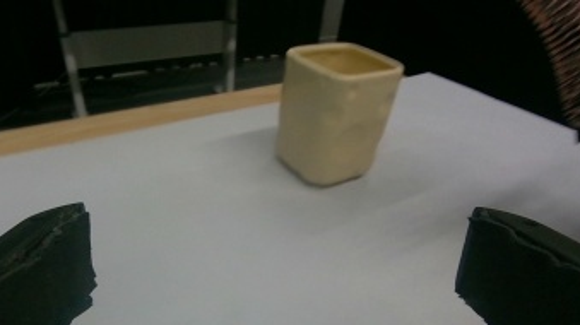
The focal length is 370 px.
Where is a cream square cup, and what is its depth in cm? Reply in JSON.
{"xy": [341, 81], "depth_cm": 29.1}
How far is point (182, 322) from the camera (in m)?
0.24
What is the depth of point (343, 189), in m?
0.37
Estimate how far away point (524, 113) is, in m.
0.54
